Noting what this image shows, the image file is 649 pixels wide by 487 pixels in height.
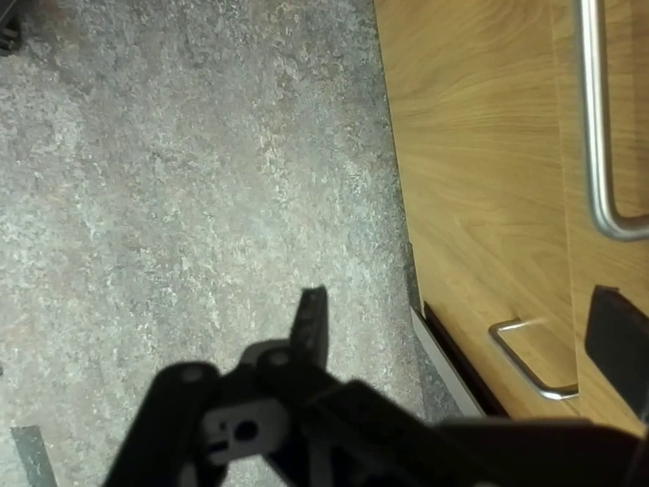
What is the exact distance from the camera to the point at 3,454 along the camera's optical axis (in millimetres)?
995

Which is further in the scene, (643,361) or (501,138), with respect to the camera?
(501,138)

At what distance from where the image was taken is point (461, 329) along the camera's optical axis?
58.8cm

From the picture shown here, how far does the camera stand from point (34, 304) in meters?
0.929

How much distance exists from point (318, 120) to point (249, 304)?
361 millimetres

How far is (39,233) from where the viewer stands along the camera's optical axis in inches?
35.46

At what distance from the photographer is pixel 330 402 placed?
3.67 inches

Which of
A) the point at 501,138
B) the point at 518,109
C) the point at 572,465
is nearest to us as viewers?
the point at 572,465

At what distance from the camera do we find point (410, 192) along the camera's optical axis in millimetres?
714

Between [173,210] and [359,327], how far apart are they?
15.98 inches

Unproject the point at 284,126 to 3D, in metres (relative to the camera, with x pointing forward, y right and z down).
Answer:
(0.874, -0.068, -0.204)

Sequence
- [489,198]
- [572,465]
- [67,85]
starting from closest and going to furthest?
[572,465] → [489,198] → [67,85]

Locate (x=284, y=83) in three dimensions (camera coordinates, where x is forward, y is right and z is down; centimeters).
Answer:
(85.9, -6.8, -27.5)

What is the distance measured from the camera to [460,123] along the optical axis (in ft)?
1.467

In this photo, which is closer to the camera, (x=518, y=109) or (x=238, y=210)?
(x=518, y=109)

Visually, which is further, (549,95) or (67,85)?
(67,85)

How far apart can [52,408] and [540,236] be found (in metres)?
0.976

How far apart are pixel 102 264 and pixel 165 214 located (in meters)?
0.146

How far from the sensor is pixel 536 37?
11.27 inches

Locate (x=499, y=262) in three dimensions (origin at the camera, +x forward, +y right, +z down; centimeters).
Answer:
(41.5, 15.0, 1.6)

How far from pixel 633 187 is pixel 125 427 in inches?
39.66

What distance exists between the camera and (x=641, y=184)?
0.213 metres

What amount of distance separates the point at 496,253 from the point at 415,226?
1.017 ft
